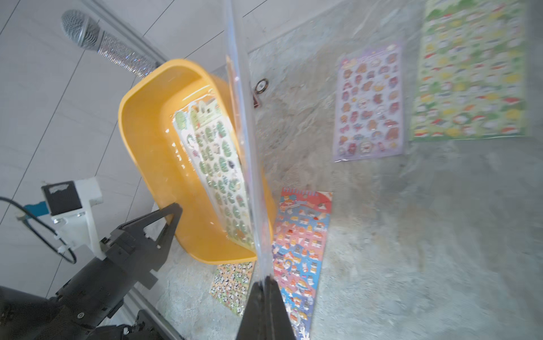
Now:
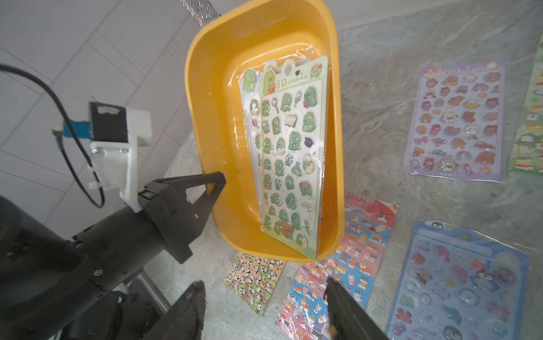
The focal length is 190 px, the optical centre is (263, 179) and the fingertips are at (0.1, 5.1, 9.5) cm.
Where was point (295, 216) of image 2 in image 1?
[241, 224]
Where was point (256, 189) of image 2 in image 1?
[213, 206]
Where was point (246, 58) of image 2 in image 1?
[173, 104]
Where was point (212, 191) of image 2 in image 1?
[171, 221]
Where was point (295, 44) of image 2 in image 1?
[204, 86]
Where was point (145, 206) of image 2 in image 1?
[106, 254]
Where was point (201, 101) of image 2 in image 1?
[142, 151]
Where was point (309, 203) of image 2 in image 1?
[245, 212]
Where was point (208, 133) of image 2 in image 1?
[155, 174]
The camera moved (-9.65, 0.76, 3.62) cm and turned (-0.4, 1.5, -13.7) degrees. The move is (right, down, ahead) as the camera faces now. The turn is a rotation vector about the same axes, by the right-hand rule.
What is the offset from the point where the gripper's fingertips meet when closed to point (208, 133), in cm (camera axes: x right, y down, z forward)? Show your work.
In image 1: (155, 174)
Lens distortion: small
Corrected for the turn = (155, 174) rotated by (0.4, -1.5, 13.7) degrees = (153, 146)
Disparity in x = 153 - 208 = -55 px
Pixels from centre = 153 - 263 = -110 px
Depth = (focal length * move right - pixels from centre * move ahead) / disparity = (190 * (-9.65) - (-110) * 3.62) / (-55) = (-1833.5 - (-398.2)) / (-55) = -1435.3 / (-55) = 26.1 cm
Right of the camera: about -7.6 cm
Down from the camera: about -5.9 cm
Offset = (right, down, depth) - fingertips = (-7.6, -5.9, 26.1) - (0.1, 5.1, 9.5) = (-7.7, -11.0, 16.6) cm
Between the fingers? no
